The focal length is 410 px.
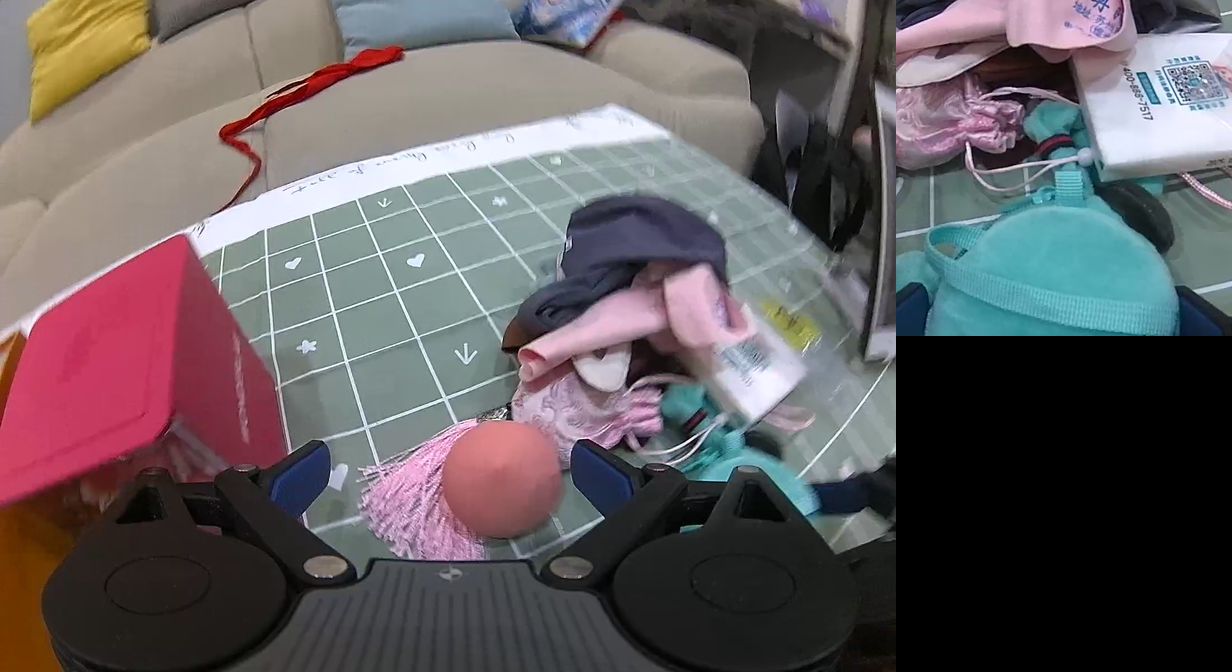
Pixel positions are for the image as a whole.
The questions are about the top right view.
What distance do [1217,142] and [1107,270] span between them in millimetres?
76

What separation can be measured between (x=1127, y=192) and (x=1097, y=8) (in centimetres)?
7.3

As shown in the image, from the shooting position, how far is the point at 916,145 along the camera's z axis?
7.29 inches

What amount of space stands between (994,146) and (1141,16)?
8.9cm

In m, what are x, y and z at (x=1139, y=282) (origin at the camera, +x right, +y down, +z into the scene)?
(0.023, 0.034, 0.121)

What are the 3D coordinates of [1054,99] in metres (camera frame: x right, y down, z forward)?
(-0.004, -0.030, 0.185)

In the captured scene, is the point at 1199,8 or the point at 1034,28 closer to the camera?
the point at 1034,28

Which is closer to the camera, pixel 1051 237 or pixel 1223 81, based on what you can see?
pixel 1051 237

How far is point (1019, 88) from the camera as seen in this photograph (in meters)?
0.188

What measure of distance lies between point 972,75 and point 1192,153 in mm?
103

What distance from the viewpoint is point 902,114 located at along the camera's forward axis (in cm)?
18.7

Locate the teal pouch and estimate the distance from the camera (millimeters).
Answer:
[1050,309], 115 millimeters

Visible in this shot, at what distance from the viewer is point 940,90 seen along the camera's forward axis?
18.3 centimetres

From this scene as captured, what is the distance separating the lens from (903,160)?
19.3cm

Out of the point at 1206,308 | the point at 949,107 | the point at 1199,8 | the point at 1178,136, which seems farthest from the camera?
the point at 1199,8

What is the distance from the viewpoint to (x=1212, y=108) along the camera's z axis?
0.172 meters

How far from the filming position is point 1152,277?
0.122m

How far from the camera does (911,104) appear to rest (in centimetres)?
18.8
